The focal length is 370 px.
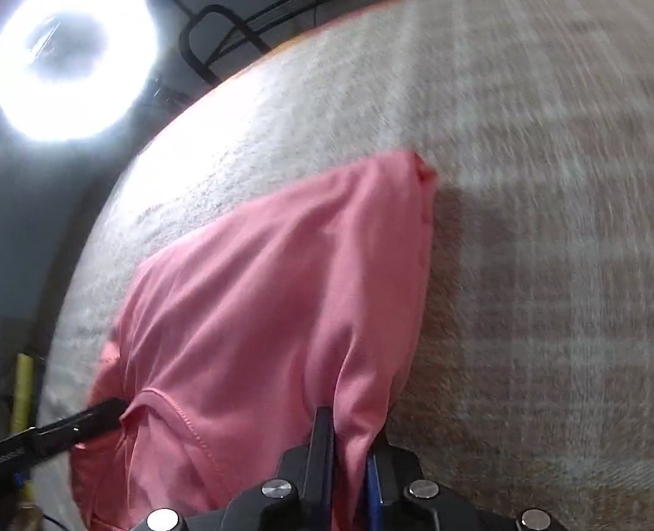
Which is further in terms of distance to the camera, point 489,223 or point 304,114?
point 304,114

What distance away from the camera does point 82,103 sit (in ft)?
1.422

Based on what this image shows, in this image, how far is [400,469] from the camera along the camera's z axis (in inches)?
3.02

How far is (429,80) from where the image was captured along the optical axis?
19.4cm

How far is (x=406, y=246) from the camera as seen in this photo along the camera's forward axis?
12.3cm

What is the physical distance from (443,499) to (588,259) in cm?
9.2

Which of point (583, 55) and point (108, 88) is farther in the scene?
point (108, 88)

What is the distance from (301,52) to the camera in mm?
327

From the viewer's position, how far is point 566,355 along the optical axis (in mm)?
93

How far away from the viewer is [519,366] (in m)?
0.100

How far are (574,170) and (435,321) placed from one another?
85 mm

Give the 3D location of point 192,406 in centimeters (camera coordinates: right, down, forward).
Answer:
(-5.4, 5.4, 13.2)

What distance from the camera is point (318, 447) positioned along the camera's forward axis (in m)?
0.088

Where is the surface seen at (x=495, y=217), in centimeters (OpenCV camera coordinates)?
(6.4, -2.0, 12.9)

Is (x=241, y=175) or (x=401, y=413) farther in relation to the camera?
(x=241, y=175)

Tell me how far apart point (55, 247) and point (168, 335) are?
101.30 inches

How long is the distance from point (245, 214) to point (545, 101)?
0.513 ft

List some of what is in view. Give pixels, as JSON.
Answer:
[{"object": "bright ring light", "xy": [72, 56]}]
